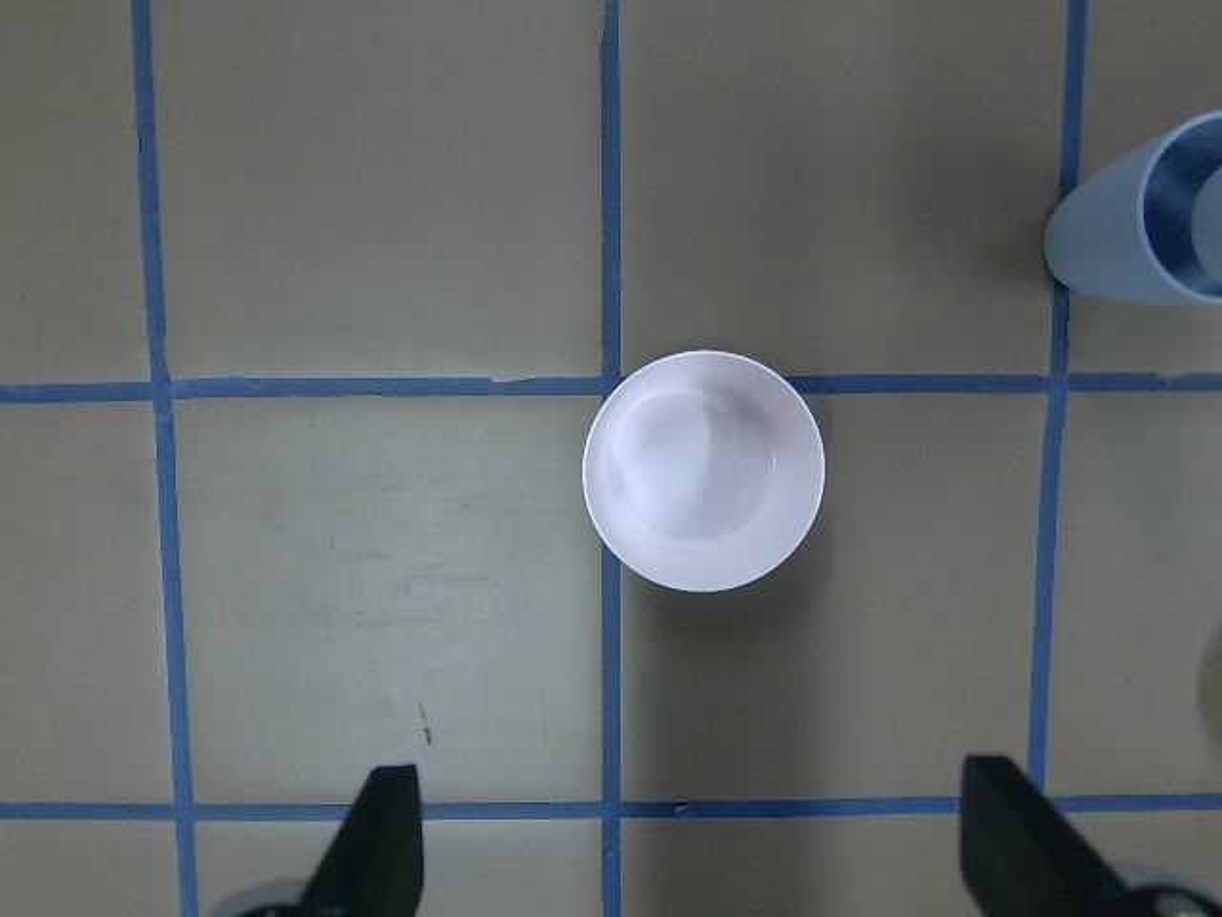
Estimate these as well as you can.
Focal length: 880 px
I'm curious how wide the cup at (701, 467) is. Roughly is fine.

0.12 m.

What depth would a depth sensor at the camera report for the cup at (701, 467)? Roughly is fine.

0.47 m.

